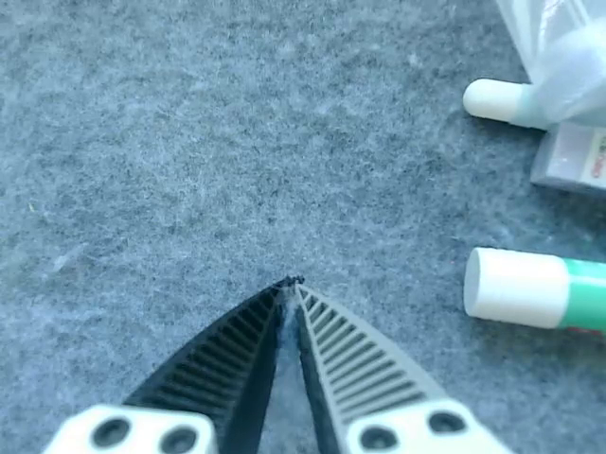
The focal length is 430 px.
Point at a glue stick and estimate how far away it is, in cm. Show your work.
Position in the image: (540, 288)
Edges: (532, 326), (540, 254)
Apparent size = sqrt((540 - 532)^2 + (326 - 254)^2) = 72 px
Physical size ≈ 1.9 cm
Depth = focal length * physical size / apparent size = 430 * 1.9 / 72 = 11.3 cm
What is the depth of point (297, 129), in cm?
14.1
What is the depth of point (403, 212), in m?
0.133
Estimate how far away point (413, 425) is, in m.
0.070
